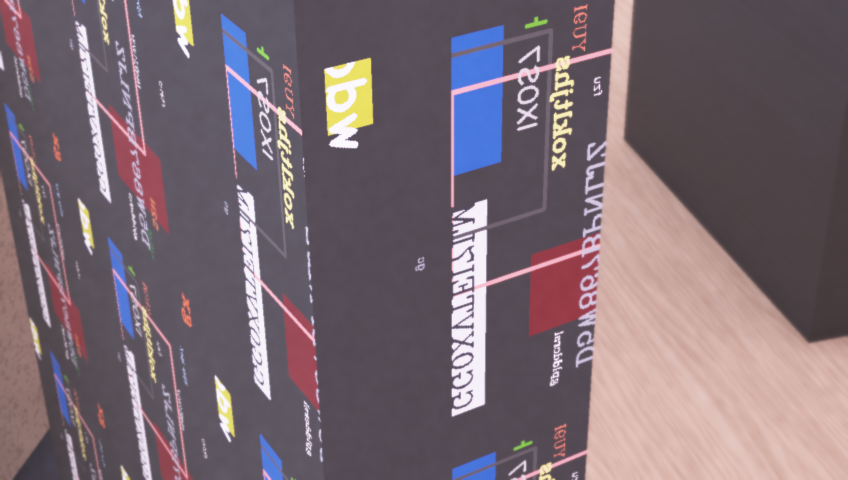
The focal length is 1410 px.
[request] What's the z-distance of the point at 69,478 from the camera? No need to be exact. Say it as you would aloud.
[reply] Forty-three centimetres.
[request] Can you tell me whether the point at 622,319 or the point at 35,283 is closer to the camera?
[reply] The point at 35,283.
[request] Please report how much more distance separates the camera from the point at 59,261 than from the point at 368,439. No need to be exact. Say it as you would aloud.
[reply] Thirteen centimetres.
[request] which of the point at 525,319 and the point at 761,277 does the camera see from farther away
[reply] The point at 761,277.
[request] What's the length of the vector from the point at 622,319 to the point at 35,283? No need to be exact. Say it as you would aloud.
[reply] One hundred eighty-seven centimetres.
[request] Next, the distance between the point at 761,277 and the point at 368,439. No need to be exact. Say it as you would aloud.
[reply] Two hundred eleven centimetres.
